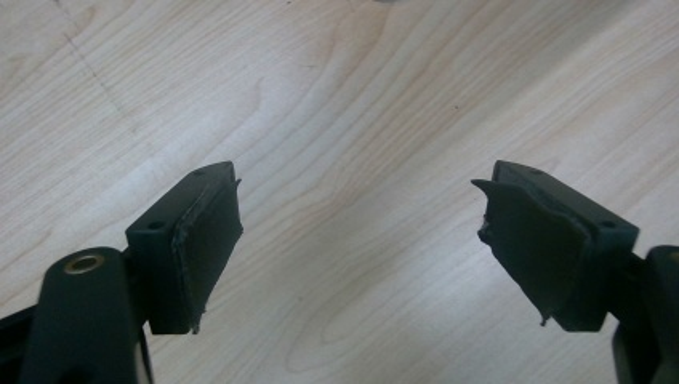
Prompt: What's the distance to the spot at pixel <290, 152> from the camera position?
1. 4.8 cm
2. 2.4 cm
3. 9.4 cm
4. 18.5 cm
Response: 4

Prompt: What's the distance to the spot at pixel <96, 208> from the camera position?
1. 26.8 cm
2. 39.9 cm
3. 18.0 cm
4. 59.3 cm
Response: 3

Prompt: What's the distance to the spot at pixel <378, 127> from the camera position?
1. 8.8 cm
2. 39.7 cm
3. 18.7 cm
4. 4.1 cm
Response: 3

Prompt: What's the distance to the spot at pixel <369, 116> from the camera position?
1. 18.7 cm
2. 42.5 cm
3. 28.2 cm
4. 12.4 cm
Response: 1

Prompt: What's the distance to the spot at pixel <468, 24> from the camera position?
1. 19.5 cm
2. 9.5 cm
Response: 1

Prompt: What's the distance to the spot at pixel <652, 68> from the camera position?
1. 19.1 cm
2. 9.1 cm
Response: 1

